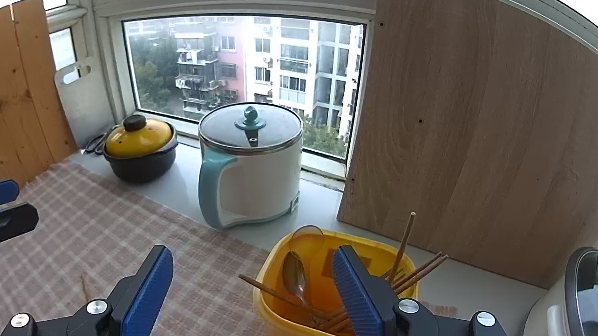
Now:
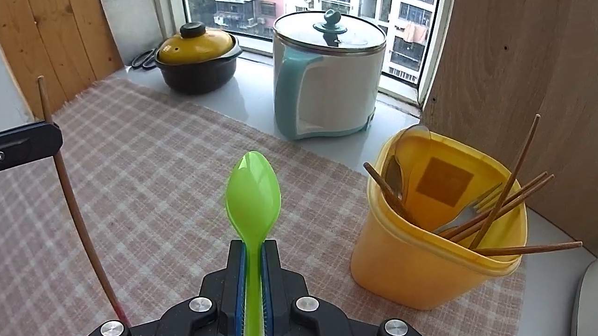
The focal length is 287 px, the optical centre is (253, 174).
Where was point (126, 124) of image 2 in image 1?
[79, 212]
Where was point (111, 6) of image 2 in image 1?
[66, 91]
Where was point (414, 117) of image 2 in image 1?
[341, 192]
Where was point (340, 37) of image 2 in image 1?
[259, 134]
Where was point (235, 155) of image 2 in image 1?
[170, 244]
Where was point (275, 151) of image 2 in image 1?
[205, 240]
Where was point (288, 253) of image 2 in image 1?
[213, 332]
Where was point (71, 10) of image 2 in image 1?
[30, 95]
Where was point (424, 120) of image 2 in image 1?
[345, 198]
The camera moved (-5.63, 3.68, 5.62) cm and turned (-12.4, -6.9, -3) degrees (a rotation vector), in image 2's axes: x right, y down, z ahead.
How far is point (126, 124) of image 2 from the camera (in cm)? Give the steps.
Same point in image 1: (79, 212)
Lens distortion: too large to triangulate
Depth by eye: about 48.4 cm
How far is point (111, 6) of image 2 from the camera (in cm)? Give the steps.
Same point in image 1: (66, 91)
Lens distortion: too large to triangulate
Depth by eye: about 54.4 cm
